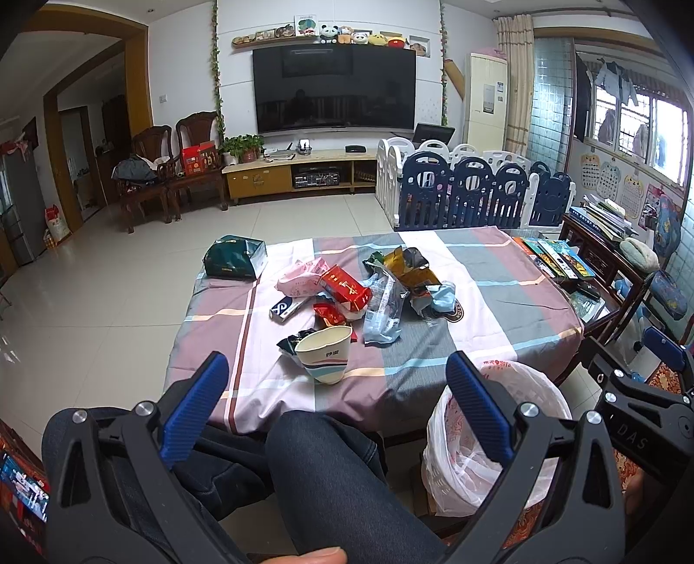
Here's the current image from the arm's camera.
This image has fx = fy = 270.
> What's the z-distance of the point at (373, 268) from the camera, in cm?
63.1 centimeters.
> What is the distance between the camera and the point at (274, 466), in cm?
26.8 centimeters.
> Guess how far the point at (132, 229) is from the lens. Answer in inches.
87.3 inches from the camera.
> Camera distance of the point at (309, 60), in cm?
Close to 197.0 centimeters.
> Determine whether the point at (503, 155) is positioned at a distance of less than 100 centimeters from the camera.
No
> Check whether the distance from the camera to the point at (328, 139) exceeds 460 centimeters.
No
